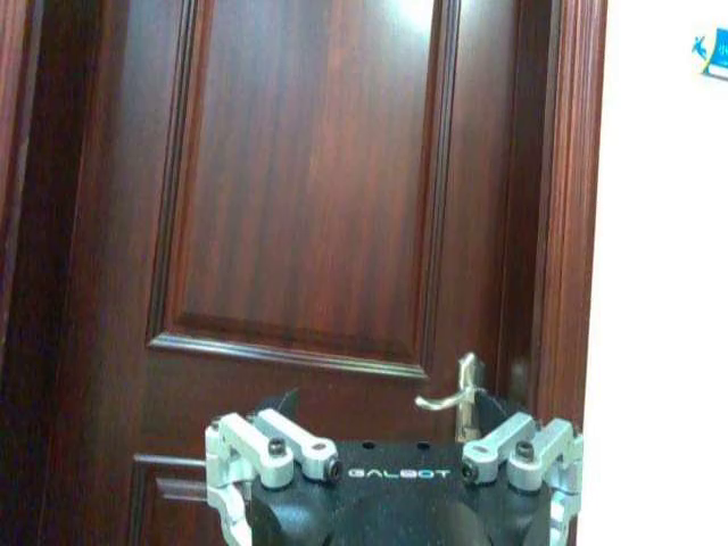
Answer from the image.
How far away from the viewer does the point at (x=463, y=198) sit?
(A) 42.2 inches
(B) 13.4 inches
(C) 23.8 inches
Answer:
C
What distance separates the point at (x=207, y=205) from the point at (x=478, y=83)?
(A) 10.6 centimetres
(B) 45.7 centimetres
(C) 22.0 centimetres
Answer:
B
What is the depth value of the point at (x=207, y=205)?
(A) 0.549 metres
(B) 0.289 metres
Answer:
A
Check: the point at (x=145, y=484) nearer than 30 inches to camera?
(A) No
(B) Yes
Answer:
B
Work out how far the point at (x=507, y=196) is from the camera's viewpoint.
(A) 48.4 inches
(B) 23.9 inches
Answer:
B
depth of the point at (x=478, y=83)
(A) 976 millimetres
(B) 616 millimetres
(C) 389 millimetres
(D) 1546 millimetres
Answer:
B
